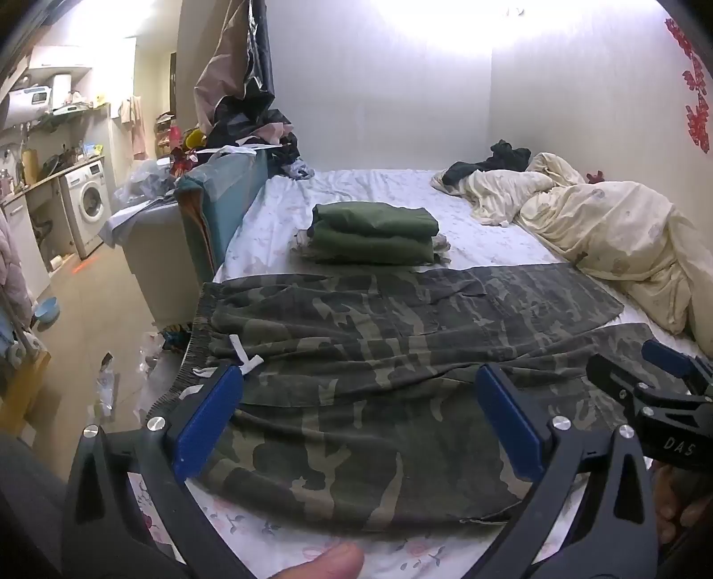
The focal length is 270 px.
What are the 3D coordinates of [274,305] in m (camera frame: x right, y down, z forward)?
(-0.134, 0.031, 0.427)

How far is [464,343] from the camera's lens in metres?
0.393

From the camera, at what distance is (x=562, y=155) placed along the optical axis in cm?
102.5

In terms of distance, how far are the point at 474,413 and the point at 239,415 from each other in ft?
0.926

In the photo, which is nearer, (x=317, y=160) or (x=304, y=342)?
(x=304, y=342)

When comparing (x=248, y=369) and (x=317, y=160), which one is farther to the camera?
(x=317, y=160)

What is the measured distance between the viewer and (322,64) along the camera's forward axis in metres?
1.245

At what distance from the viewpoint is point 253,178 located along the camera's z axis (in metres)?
0.912

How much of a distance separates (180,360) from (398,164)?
5.383 feet

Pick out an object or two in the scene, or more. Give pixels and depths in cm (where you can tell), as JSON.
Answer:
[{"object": "bed", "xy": [357, 187], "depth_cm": 119.8}, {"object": "rumpled cream duvet", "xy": [602, 232]}, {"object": "camouflage pants", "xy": [401, 339], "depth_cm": 39.7}]

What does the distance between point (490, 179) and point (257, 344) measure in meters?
1.148

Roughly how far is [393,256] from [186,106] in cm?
161.6

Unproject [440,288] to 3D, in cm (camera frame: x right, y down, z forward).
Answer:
(16.5, 0.6, 52.9)

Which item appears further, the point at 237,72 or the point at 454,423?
the point at 237,72

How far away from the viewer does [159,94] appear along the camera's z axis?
2.005m

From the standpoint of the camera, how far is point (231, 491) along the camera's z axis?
190 millimetres

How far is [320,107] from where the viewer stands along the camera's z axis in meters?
1.397

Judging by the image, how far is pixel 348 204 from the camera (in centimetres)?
59.2
